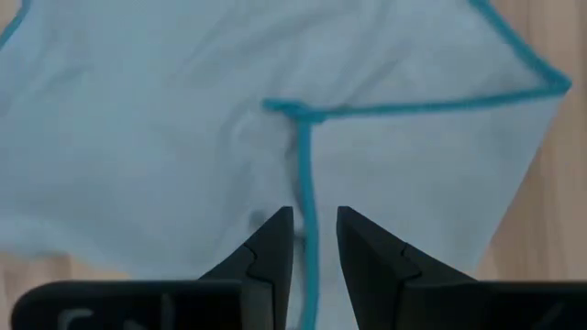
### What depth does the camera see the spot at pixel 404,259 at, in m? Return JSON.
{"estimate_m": 0.067}

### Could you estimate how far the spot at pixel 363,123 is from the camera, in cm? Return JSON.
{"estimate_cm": 15.9}

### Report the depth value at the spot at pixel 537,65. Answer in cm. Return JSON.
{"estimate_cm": 14.6}

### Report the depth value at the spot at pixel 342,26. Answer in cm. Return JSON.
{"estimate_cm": 15.8}

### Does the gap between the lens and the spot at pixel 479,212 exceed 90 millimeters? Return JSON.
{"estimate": true}

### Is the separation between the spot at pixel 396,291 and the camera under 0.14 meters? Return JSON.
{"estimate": true}

